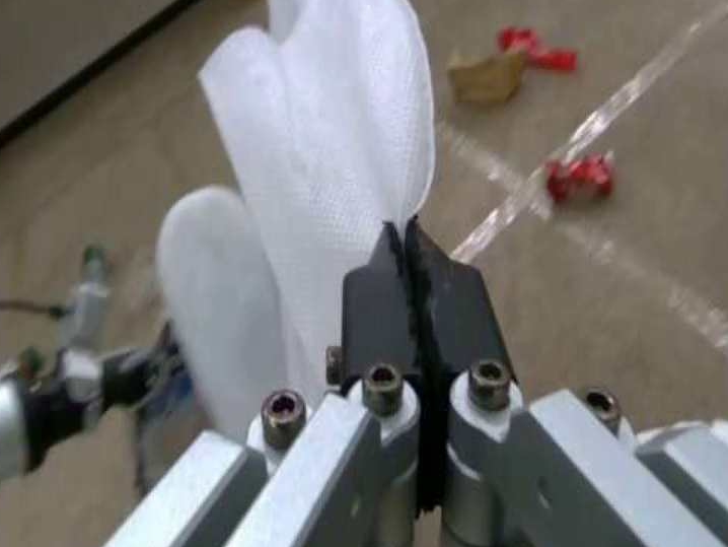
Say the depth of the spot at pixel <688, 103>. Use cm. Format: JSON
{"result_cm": 94.6}
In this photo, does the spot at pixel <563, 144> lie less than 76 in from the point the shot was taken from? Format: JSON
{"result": true}
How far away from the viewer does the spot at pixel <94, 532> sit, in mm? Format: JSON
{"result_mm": 880}
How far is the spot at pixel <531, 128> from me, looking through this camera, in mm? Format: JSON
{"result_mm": 1060}
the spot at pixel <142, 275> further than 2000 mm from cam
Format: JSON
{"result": false}
